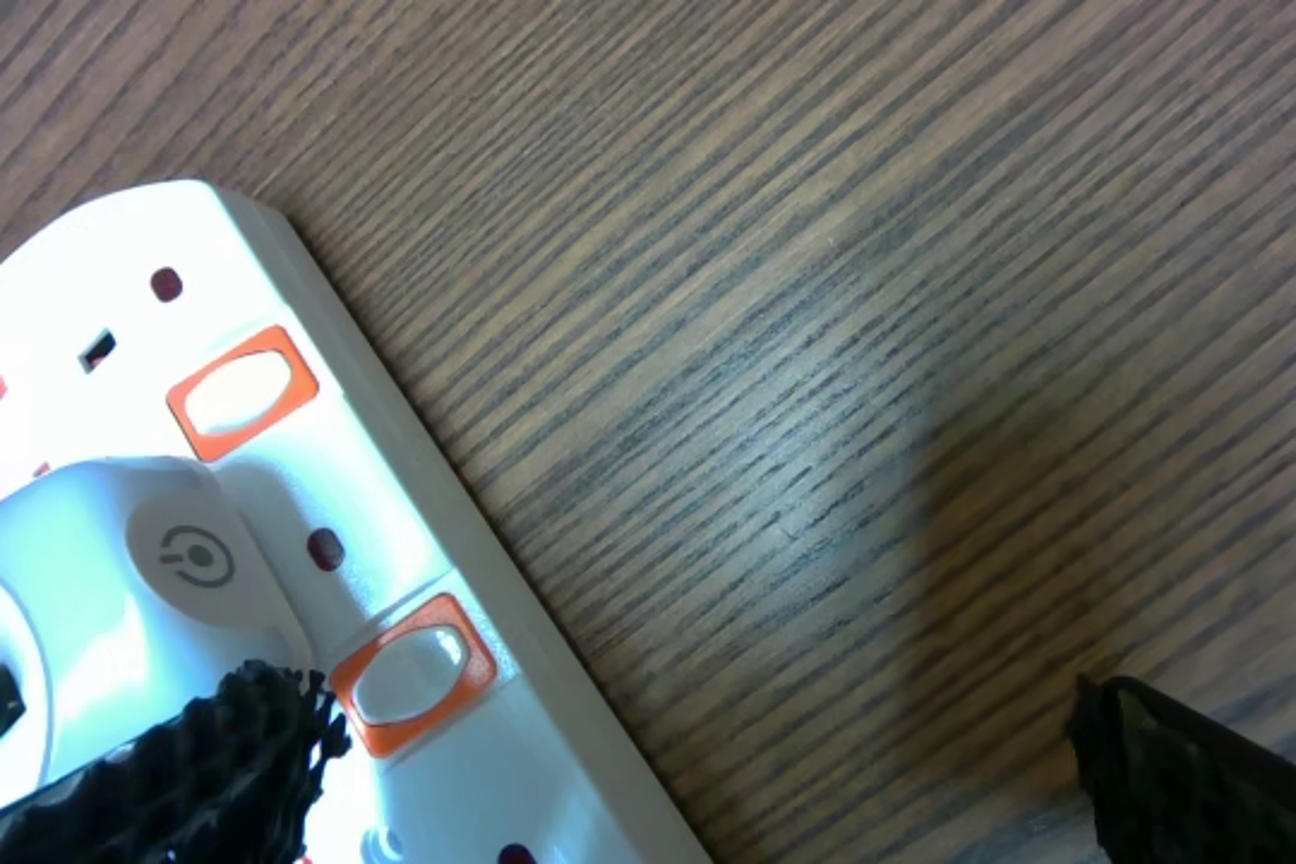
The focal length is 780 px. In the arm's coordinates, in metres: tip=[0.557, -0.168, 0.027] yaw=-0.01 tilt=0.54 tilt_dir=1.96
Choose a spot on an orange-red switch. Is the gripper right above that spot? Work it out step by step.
Orange-red switch: pixel (409, 673)
Going straight down, the gripper lands at: (758, 656)
Error right in the picture ≈ -0.048 m
Error up in the picture ≈ 0.000 m
Picture right, in the arm's axes = (cos(yaw), sin(yaw)) = (cos(-0.01), sin(-0.01)) = (1.000, -0.010)
Picture up, in the arm's axes = (-sin(yaw), cos(yaw)) = (0.010, 1.000)
Move = error right × picture right + error up × picture up = -0.048 × (1.000, -0.010) + 0.000 × (0.010, 1.000) = (-0.048, 0.000) m
Goal = tip + move = (0.557, -0.168) + (-0.048, 0.000) = (0.509, -0.168) m
Distance to move = √((-0.048)² + 0.000²) = 0.048 m
Lined up (within 0.02 m)? 0.048 ≥ 0.02, so no
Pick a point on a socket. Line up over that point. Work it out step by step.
Socket: pixel (279, 459)
Going straight down, the gripper lands at: (758, 656)
Error right in the picture ≈ -0.072 m
Error up in the picture ≈ 0.031 m
Picture right, in the arm's axes = (cos(yaw), sin(yaw)) = (cos(-0.01), sin(-0.01)) = (1.000, -0.010)
Picture up, in the arm's axes = (-sin(yaw), cos(yaw)) = (0.010, 1.000)
Move = error right × picture right + error up × picture up = -0.072 × (1.000, -0.010) + 0.031 × (0.010, 1.000) = (-0.072, 0.032) m
Goal = tip + move = (0.557, -0.168) + (-0.072, 0.032) = (0.485, -0.136) m
Distance to move = √((-0.072)² + 0.032²) = 0.079 m
Already lined up (within 0.02 m)? 0.079 ≥ 0.02, so no
